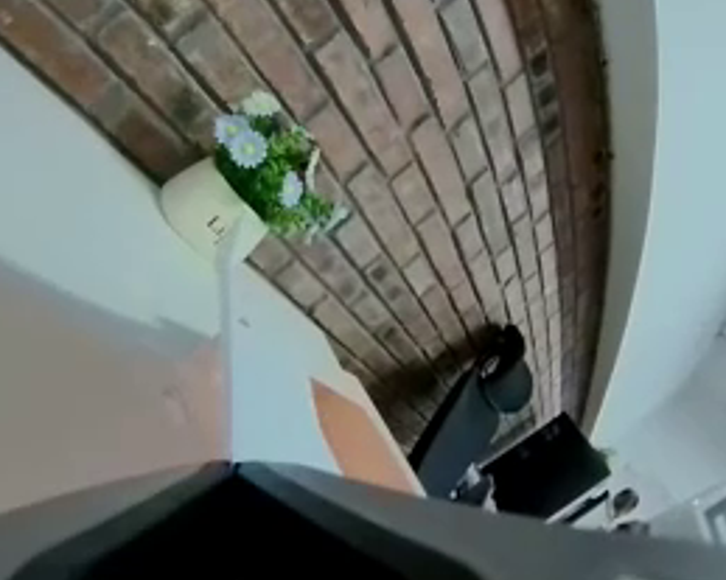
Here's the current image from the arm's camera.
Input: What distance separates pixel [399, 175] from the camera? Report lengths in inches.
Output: approximately 24.7 inches
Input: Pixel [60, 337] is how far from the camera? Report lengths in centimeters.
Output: approximately 16.4 centimeters
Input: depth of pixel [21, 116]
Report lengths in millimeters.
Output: approximately 233 millimeters
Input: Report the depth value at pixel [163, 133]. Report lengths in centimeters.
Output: approximately 40.6 centimeters
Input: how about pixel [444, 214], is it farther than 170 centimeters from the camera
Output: no
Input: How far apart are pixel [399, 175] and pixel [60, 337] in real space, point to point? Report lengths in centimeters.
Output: approximately 53.9 centimeters
